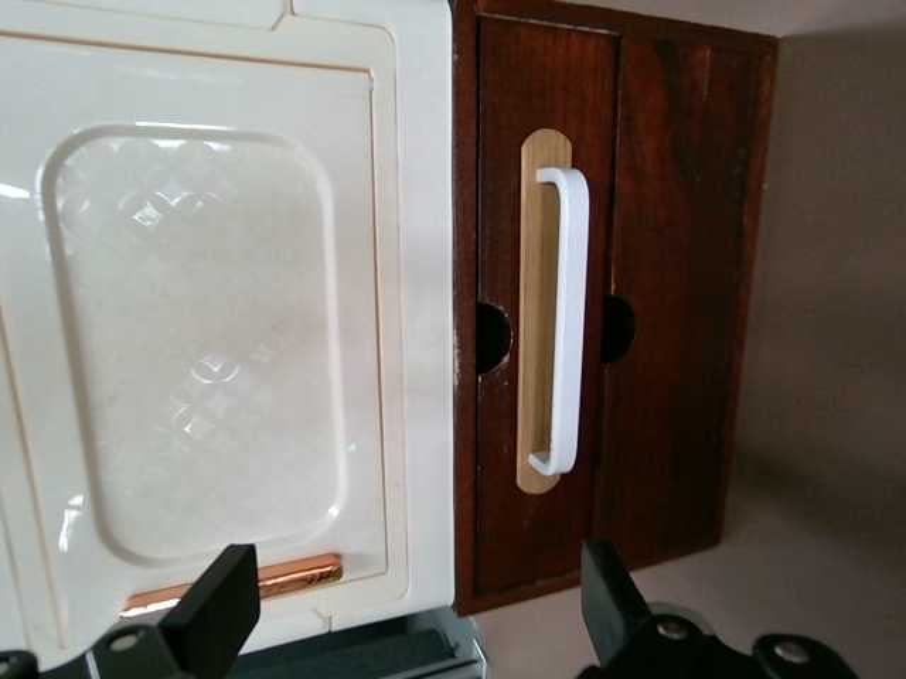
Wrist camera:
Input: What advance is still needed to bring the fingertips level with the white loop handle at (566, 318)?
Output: About 12.1 cm.
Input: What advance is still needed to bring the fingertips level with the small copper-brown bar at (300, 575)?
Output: About 11.6 cm.
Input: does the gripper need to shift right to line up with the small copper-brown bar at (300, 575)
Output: Nope.
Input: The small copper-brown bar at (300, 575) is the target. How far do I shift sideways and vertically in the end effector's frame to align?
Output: Left 7.1 cm, then down 9.0 cm.
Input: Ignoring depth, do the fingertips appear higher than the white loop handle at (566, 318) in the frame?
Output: Nope.
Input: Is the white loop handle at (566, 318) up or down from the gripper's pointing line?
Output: Up.
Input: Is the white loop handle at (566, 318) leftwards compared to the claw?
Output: Nope.
